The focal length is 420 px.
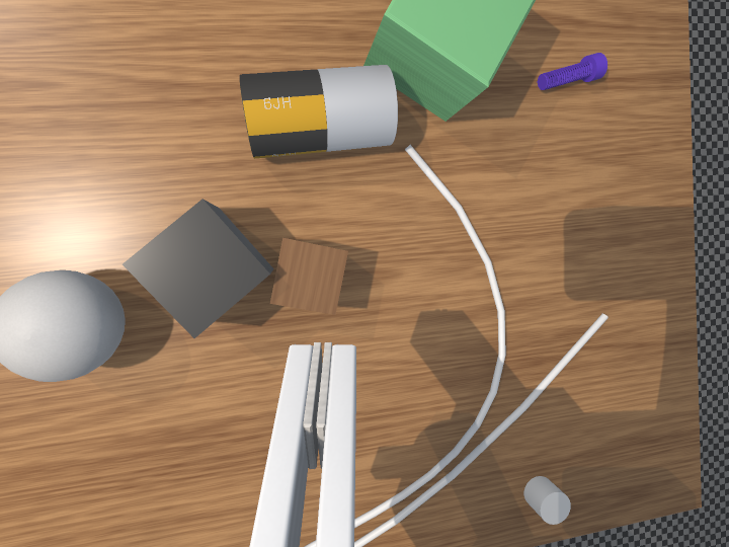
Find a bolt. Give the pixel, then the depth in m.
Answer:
(575, 72), 0.206 m

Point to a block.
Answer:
(309, 277)

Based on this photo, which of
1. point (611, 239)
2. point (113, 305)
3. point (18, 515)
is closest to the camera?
point (113, 305)

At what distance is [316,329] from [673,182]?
21.2 cm

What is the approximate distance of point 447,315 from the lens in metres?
0.212

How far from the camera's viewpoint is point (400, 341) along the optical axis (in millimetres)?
209

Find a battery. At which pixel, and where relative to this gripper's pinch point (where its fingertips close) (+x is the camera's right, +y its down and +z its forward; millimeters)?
(319, 109), offset (-7, -89, 47)

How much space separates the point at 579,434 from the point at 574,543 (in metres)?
1.384

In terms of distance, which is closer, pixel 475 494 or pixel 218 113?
pixel 218 113

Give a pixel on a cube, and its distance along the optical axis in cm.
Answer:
(198, 266), 15.4 cm

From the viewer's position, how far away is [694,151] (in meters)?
1.261

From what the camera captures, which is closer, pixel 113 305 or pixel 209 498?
pixel 113 305

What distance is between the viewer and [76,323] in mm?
147

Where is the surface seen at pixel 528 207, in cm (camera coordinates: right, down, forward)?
(8.5, -3.5, 21.6)

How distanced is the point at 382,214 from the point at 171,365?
12.1 cm

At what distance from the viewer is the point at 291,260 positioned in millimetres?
170

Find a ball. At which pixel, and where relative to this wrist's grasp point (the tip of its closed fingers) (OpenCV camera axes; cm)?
(59,325), offset (-9.5, -0.7, 2.8)

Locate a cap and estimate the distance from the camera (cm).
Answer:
(547, 499), 21.2 cm

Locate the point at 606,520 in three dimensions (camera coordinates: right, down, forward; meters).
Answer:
(0.138, 0.141, 0.237)

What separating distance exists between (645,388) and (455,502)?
0.126 m

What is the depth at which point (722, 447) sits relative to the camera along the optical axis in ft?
4.433

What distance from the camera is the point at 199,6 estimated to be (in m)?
0.183

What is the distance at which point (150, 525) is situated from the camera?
19.3 cm
